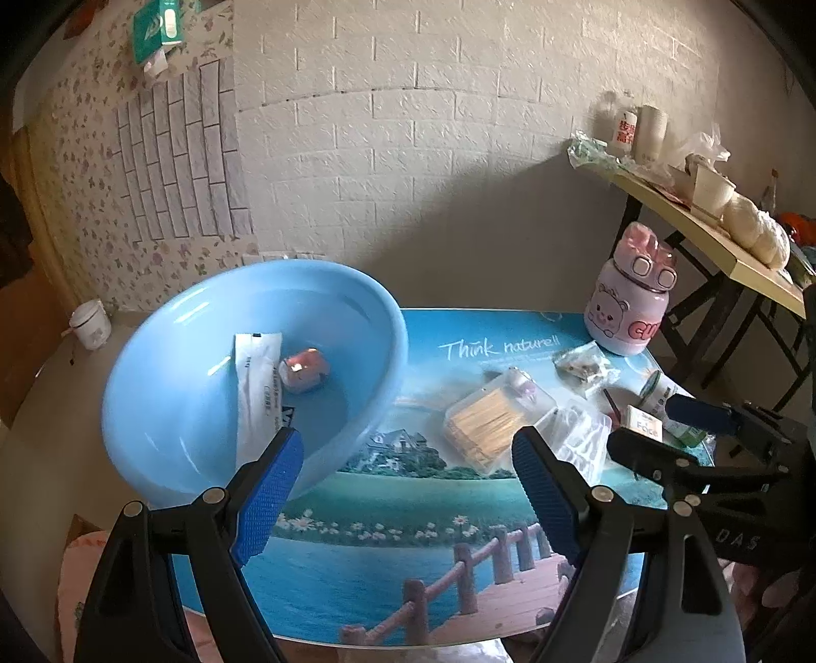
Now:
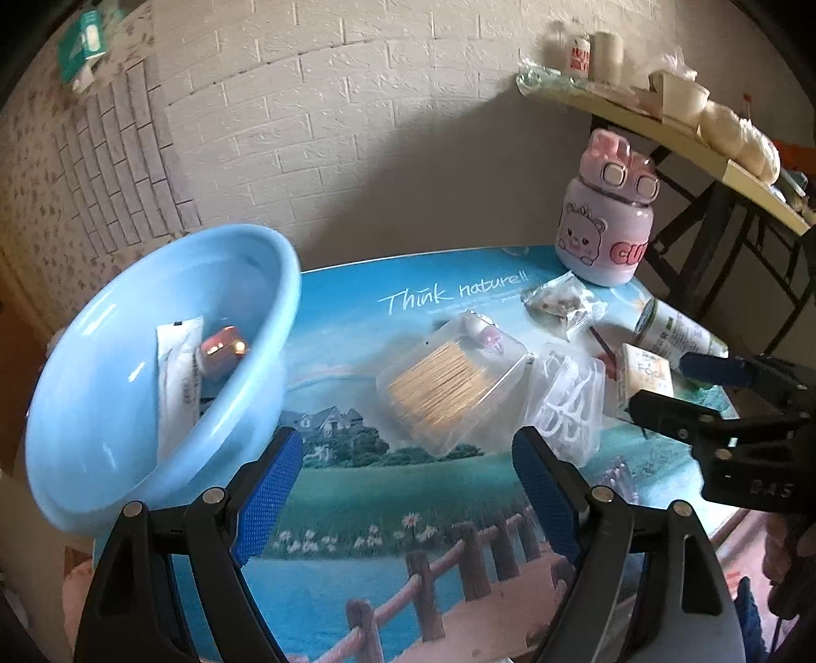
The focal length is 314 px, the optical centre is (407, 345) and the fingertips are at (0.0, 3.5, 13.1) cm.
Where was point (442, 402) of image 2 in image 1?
[489, 435]
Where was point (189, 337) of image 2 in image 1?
[268, 350]
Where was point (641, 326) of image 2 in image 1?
[644, 392]
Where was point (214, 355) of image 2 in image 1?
[300, 372]
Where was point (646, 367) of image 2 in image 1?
[643, 426]
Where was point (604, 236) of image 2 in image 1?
[625, 315]
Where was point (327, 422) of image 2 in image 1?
[397, 441]
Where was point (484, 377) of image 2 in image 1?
[521, 420]
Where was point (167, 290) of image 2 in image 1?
[252, 303]
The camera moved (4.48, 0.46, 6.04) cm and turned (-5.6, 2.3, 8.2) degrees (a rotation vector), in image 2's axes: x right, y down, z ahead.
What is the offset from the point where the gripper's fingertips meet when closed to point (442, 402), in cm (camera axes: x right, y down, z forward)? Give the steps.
Same point in image 1: (489, 435)
Lens distortion: too large to triangulate
Depth by eye ≈ 19.5 cm
Right of the camera = (x - centre x) · depth / focal length = (442 - 407) · 19.5 / 314 = 2.2 cm
Down from the camera = (y - centre y) · depth / focal length = (402 - 345) · 19.5 / 314 = 3.5 cm
From the fingertips = (right, down, depth) - fingertips = (2.2, 3.5, 19.5) - (0.0, 3.5, 13.1) = (2.2, 0.0, 6.4) cm
Is that point where the fingertips would close? no
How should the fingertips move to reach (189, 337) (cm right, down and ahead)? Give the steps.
Same point in image 1: (268, 350)
Lens distortion: too large to triangulate
Depth by eye ≈ 24.0 cm
Right of the camera ≈ -20.3 cm
Down from the camera ≈ -0.8 cm
From the fingertips = (right, down, depth) - fingertips = (-20.3, -0.8, 24.0) - (0.0, 3.5, 13.1) = (-20.3, -4.3, 10.9) cm
Is that point where the fingertips would close? no
